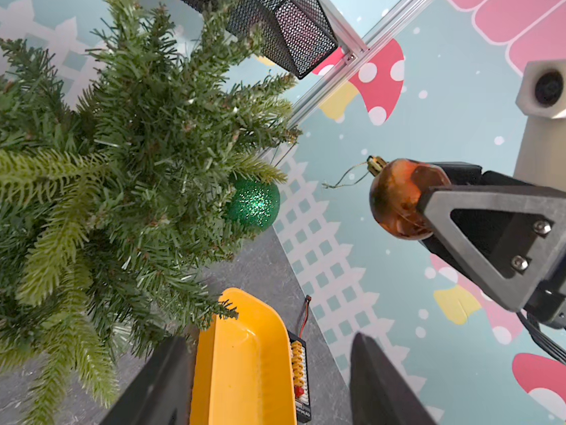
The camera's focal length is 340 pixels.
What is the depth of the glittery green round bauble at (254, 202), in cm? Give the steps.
True size: about 3.3 cm
Edge pixels: (248, 225), (260, 183)
Size in the image = sqrt((260 - 248)^2 + (225 - 183)^2) = 44 px
Depth = focal length * true size / size in the image = 340 * 3.3 / 44 = 25.5 cm
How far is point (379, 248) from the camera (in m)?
0.799
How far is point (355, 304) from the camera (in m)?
0.819
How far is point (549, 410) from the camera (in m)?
0.602
